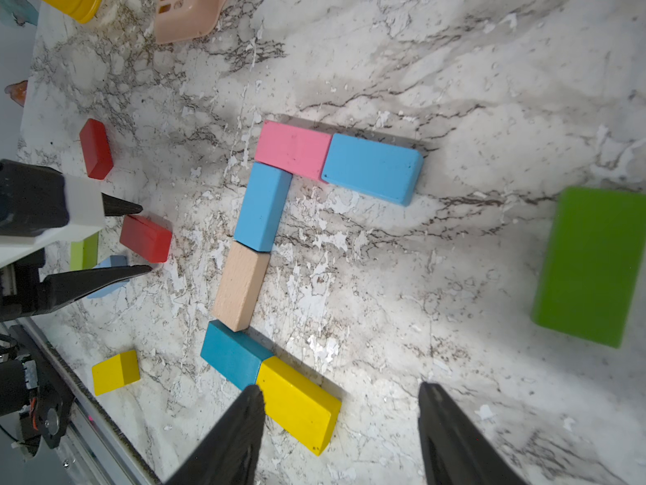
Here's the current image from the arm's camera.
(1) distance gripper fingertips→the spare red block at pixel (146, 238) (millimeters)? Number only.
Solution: 255
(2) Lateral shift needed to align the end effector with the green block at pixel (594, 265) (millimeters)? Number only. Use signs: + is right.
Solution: 110
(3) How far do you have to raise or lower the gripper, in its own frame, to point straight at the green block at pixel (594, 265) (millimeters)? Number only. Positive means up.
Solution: 28
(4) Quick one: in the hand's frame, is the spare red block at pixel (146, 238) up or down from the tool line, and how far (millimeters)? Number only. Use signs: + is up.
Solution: -25
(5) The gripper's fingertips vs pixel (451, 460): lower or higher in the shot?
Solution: higher
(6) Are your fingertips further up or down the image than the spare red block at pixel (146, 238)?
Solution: down
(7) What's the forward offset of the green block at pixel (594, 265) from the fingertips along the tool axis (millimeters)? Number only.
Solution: 41
